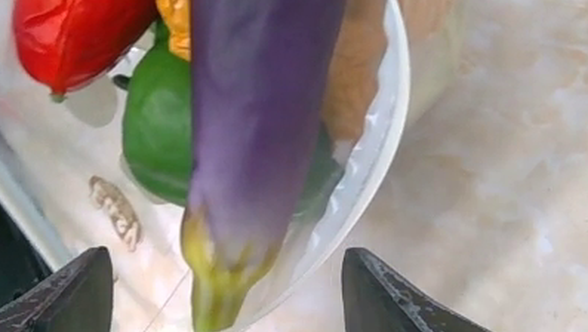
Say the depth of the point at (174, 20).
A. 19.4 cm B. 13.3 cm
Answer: A.
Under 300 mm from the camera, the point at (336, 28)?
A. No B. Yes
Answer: B.
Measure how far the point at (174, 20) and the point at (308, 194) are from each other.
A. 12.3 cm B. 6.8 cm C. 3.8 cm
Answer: B.
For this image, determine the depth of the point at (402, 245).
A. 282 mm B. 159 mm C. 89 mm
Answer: A.
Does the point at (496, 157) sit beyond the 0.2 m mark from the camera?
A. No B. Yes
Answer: B.
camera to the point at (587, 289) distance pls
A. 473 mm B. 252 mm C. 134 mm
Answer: B.
